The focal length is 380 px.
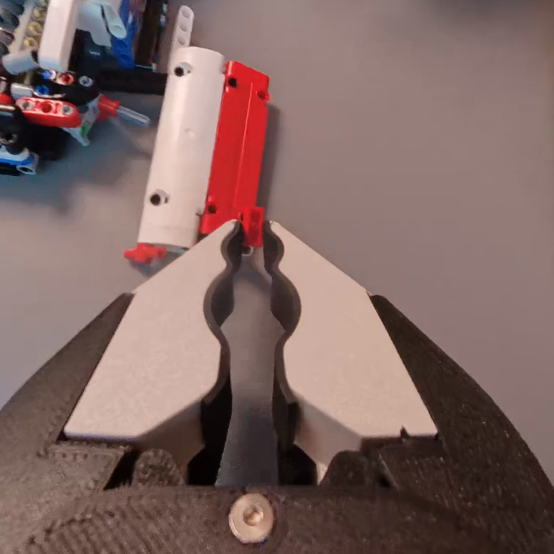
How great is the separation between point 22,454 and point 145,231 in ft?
0.356

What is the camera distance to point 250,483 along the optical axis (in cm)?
15.6

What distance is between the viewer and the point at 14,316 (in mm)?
152

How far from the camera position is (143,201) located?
0.157 metres

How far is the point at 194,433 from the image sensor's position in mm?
70

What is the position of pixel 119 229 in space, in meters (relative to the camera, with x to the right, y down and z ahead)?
(-0.074, -0.022, 0.169)

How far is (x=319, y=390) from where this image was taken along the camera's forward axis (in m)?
0.073

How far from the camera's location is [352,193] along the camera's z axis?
19.6cm

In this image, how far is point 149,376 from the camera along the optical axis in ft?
0.242

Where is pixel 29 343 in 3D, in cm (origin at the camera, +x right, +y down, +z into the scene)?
(-10.4, 2.7, 15.1)

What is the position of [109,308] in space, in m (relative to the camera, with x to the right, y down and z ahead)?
(-0.041, 0.007, 0.089)

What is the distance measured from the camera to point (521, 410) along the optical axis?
18.5 cm

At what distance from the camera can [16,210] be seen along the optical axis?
0.162 meters

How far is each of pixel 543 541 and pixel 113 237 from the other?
0.550 feet
